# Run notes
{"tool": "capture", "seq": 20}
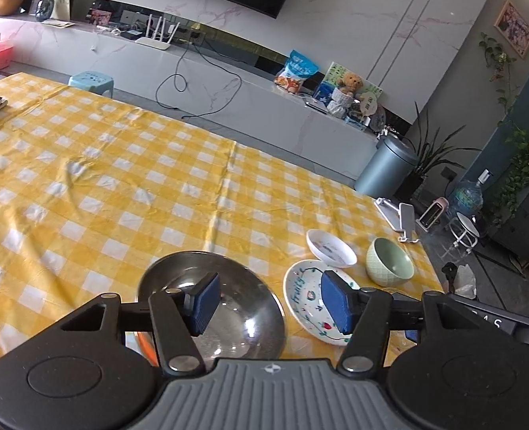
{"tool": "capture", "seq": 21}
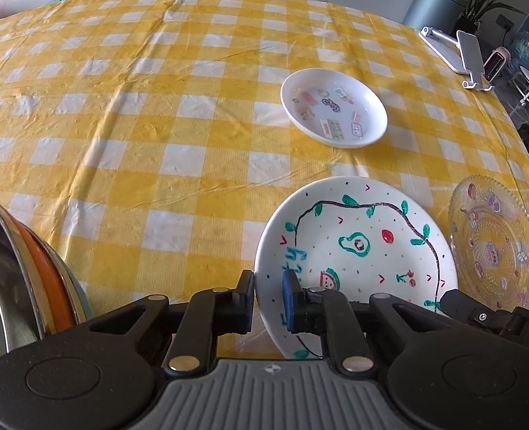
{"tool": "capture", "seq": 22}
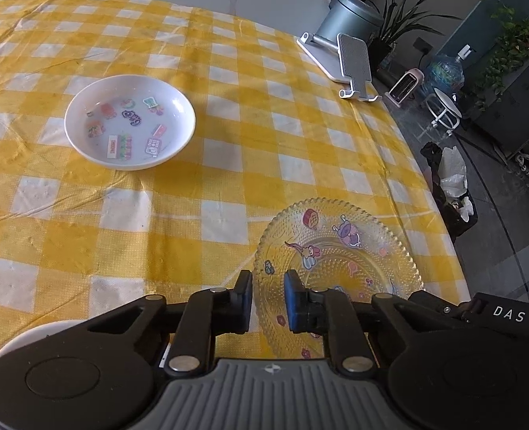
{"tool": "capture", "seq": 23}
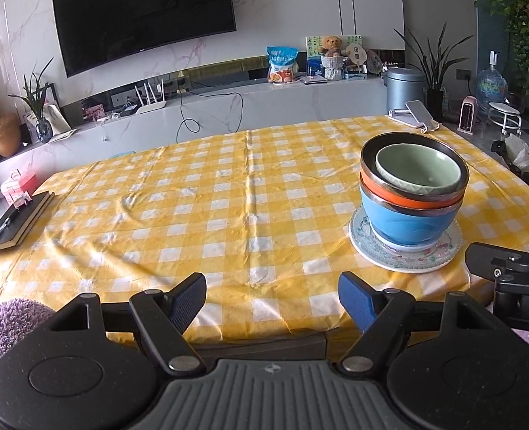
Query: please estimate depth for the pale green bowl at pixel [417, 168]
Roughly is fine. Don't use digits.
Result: thirty-one centimetres
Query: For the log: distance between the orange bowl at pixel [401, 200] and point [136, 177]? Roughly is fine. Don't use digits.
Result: fifty-four centimetres
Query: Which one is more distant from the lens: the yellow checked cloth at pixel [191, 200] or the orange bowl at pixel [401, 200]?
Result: the yellow checked cloth
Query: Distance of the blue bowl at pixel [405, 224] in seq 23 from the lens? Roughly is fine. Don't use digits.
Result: twenty-seven centimetres
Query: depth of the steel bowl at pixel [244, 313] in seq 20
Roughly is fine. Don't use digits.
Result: twenty-seven centimetres
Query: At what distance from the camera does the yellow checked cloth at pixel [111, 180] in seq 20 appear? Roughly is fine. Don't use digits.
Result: forty centimetres
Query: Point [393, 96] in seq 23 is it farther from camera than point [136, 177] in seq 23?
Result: yes
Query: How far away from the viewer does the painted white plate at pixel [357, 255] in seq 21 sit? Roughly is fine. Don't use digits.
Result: eighteen centimetres
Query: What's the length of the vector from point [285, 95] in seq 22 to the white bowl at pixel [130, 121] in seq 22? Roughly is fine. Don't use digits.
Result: seventeen centimetres
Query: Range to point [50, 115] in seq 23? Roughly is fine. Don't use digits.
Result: one hundred sixty-five centimetres
